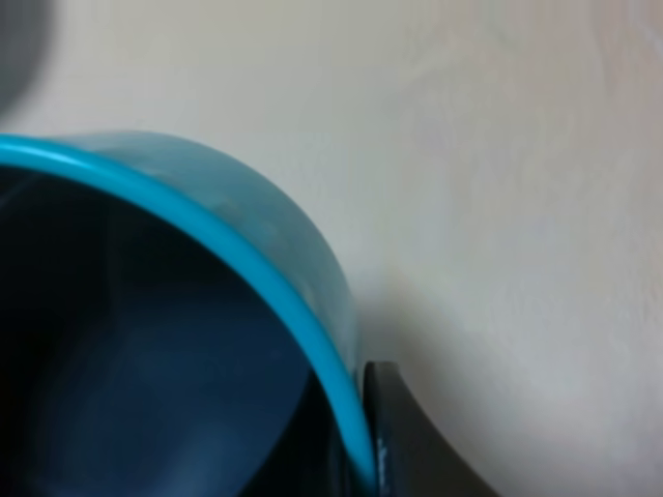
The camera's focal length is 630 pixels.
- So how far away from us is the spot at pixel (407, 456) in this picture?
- 8.4 centimeters
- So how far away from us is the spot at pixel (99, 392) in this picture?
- 15.6 centimeters
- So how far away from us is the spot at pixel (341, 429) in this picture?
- 9.0 centimeters
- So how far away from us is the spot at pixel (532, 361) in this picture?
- 26.2 centimeters
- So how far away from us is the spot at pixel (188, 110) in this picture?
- 27.1 centimeters
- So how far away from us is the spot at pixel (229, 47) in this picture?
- 26.9 centimeters
